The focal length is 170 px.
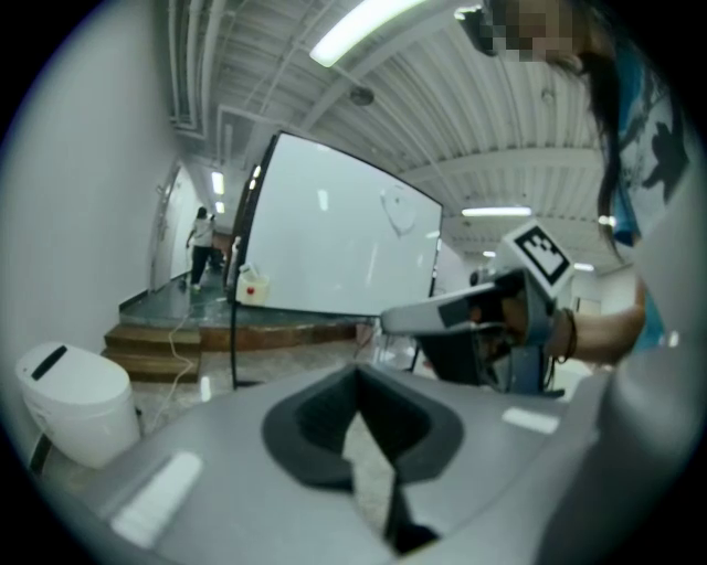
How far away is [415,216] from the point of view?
104.2cm

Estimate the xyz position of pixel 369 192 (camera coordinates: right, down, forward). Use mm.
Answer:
(85, -508, 884)

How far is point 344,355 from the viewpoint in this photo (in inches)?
81.68

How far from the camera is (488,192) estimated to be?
222.8cm

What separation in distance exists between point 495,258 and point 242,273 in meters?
0.787

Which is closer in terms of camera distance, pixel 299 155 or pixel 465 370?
pixel 465 370

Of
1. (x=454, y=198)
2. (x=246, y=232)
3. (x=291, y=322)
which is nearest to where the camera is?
(x=246, y=232)

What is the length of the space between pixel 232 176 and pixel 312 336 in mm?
3508

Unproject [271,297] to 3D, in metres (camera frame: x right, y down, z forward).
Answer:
(-0.395, 0.077, 0.740)

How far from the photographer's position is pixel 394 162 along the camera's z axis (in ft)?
7.469

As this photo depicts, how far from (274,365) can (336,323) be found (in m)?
1.082

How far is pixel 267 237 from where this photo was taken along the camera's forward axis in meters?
0.705

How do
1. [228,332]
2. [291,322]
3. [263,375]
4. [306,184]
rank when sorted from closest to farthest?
[306,184]
[263,375]
[228,332]
[291,322]

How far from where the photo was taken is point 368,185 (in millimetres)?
878

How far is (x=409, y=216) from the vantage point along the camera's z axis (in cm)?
101.8

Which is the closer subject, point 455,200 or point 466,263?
point 455,200

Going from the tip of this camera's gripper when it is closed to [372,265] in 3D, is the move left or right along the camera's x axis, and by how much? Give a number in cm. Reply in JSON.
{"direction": "right", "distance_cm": 9.6}

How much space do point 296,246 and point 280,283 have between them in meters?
0.191

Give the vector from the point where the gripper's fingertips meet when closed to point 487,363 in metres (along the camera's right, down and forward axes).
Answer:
(0.110, 0.020, 0.006)

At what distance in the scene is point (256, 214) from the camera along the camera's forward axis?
671 millimetres

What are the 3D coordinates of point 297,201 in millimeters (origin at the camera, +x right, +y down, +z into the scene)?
(-275, -387, 738)

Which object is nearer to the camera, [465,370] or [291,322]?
[465,370]

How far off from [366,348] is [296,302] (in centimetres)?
192.3

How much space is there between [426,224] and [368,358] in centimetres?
182.4

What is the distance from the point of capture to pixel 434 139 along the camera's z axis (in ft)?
5.203

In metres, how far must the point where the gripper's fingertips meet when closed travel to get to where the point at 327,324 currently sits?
2.303

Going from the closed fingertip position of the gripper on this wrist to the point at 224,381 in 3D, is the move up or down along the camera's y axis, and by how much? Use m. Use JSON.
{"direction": "down", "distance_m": 0.807}
